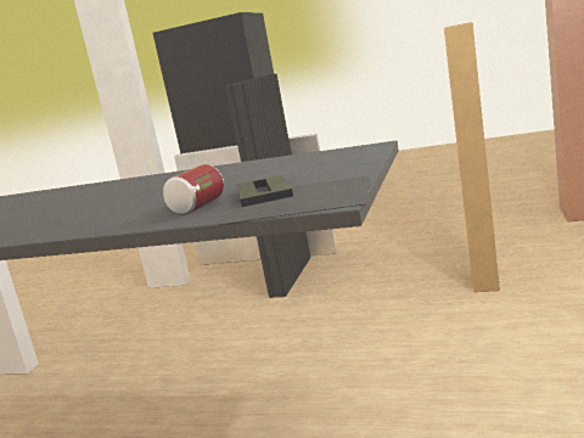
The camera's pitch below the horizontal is 15 deg.
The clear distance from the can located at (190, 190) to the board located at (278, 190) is 2.7 centimetres.
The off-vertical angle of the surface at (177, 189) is 0 deg.
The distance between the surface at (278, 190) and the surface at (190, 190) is 16.1 centimetres.
